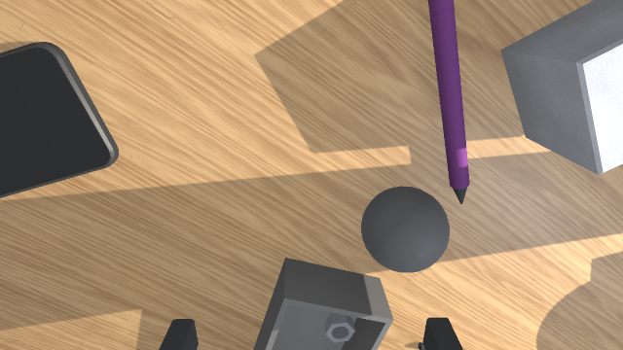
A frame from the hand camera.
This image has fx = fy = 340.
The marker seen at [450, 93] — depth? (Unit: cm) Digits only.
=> 18.3
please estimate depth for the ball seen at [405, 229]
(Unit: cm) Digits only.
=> 17.8
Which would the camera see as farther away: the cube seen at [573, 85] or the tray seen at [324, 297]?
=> tray
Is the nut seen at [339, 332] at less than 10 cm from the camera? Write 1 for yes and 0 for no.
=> 0
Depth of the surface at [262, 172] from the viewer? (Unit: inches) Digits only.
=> 8.2
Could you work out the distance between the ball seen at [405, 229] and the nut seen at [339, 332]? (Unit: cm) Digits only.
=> 12.6
